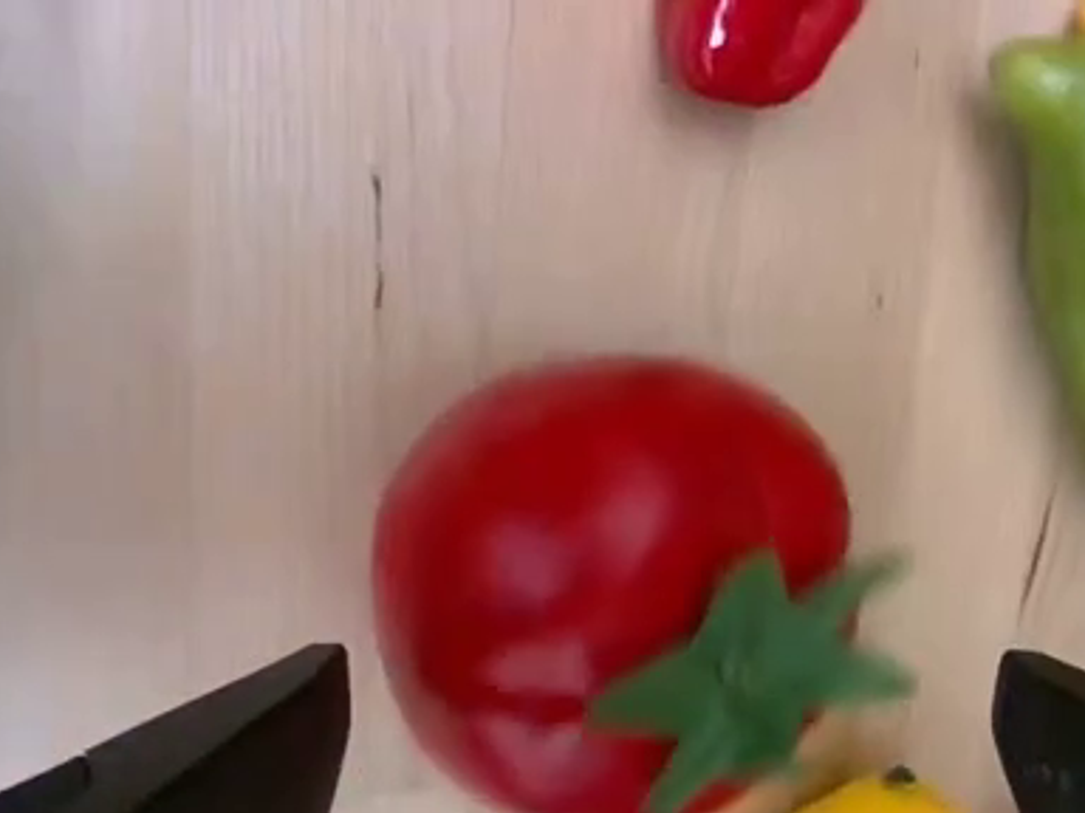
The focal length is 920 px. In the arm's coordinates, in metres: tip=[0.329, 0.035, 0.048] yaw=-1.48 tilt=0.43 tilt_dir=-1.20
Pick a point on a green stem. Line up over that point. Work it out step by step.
Green stem: pixel (744, 673)
Where the gripper would land: (663, 663)
Offset right in the picture ≈ 0.011 m
Offset up in the picture ≈ -0.003 m
Picture right, in the arm's axes = (cos(yaw), sin(yaw)) = (cos(-1.48), sin(-1.48)) = (0.091, -0.996)
Picture up, in the arm's axes = (-sin(yaw), cos(yaw)) = (0.996, 0.091)
Move = offset right * picture right + offset up * picture up = 0.011 * (0.091, -0.996) + (-0.003) * (0.996, 0.091) = (-0.002, -0.011) m
Target = tip + move = (0.329, 0.035) + (-0.002, -0.011) = (0.327, 0.024) m
Length of the move = sqrt((-0.002)^2 + (-0.011)^2) = 0.011 m
Already lined up (within 0.02 m)? 0.011 < 0.02, so yes
